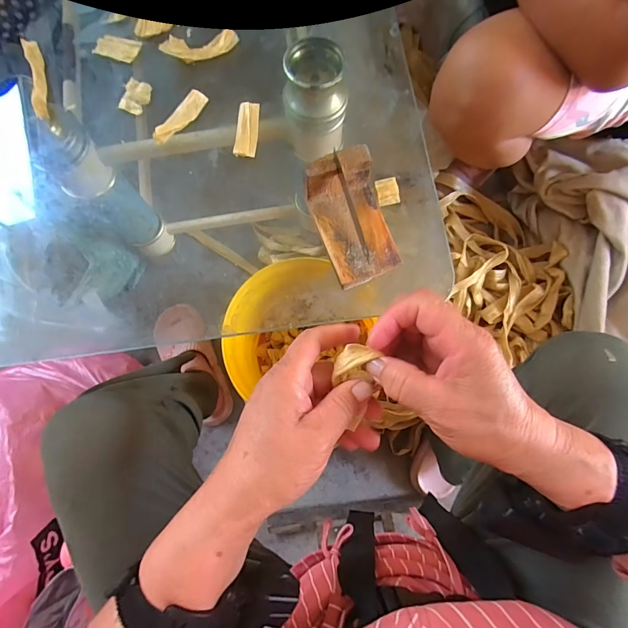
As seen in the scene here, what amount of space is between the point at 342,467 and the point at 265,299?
1.244ft

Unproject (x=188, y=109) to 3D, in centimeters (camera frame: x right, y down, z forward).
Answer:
(-13.4, -21.9, 40.5)

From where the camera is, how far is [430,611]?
0.242 meters

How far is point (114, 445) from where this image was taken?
0.336 metres

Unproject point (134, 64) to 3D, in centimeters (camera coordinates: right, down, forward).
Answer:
(-20.2, -28.0, 42.4)

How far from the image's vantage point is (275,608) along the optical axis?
24.0 cm

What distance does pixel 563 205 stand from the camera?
0.727m

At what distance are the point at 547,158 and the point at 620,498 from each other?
0.708m

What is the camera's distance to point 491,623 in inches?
9.40

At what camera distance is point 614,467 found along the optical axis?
0.209 meters

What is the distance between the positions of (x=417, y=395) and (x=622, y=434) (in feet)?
0.687

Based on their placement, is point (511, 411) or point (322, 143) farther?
point (322, 143)

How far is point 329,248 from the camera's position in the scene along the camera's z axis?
1.164 ft

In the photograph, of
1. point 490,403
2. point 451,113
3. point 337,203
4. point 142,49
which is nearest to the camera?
point 490,403

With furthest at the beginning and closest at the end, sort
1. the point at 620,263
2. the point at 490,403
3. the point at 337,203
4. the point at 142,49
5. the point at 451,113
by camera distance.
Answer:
the point at 620,263 → the point at 451,113 → the point at 142,49 → the point at 337,203 → the point at 490,403

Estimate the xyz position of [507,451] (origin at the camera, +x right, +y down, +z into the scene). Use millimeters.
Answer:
(106, 75, 206)

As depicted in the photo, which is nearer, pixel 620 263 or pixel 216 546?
pixel 216 546

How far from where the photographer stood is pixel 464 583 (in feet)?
1.010

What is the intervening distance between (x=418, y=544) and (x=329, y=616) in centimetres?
11.4

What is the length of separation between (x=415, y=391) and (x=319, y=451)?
0.216ft

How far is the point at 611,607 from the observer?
0.295m

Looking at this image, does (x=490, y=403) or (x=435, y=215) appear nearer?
(x=490, y=403)

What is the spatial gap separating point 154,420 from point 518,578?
0.365m
